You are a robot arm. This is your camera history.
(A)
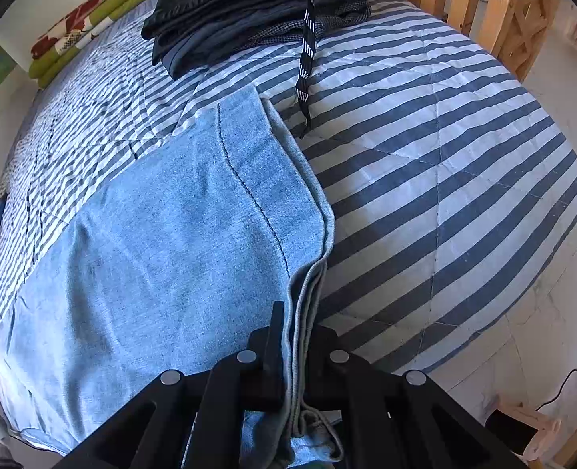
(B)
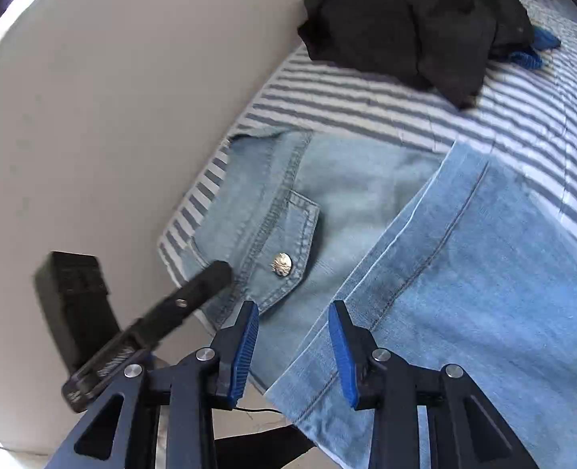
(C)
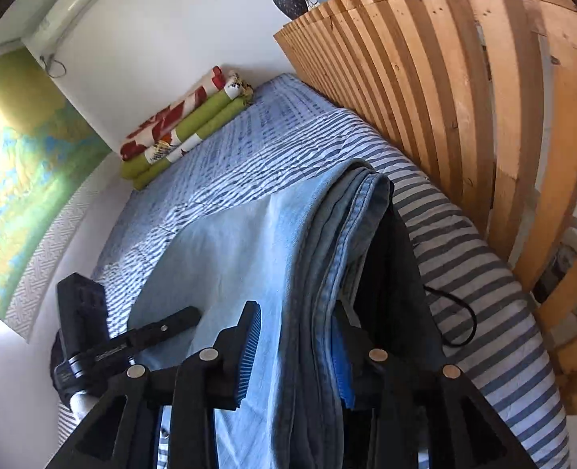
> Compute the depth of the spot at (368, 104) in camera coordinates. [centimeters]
The camera sees the spot at (368, 104) at a depth of 41.9 centimetres.
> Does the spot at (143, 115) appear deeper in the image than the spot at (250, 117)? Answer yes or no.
yes
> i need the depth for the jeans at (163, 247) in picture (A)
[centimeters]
Seen from the camera, the jeans at (163, 247) in picture (A) lies at a depth of 14.7 centimetres.
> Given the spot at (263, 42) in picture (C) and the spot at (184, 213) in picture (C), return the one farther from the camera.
Of the spot at (263, 42) in picture (C) and the spot at (184, 213) in picture (C), the one farther from the camera is the spot at (263, 42) in picture (C).
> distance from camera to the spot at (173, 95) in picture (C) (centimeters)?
Relative to the camera, the spot at (173, 95) in picture (C) sits at a depth of 132.2 centimetres.
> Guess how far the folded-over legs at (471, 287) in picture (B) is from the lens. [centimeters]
The folded-over legs at (471, 287) in picture (B) appears at a camera distance of 13.5 centimetres.
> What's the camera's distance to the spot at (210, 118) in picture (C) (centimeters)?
The picture puts the spot at (210, 118) in picture (C) at a depth of 110.1 centimetres.
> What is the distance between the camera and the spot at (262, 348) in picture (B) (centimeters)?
Judging by eye, the spot at (262, 348) in picture (B) is 19.7 centimetres from the camera.
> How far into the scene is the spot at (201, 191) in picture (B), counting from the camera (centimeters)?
From the lens, the spot at (201, 191) in picture (B) is about 34.7 centimetres away.
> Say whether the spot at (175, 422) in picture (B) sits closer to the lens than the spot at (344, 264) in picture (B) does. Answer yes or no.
yes
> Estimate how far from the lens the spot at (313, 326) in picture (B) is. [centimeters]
In camera coordinates, the spot at (313, 326) in picture (B) has a depth of 18.4 centimetres.
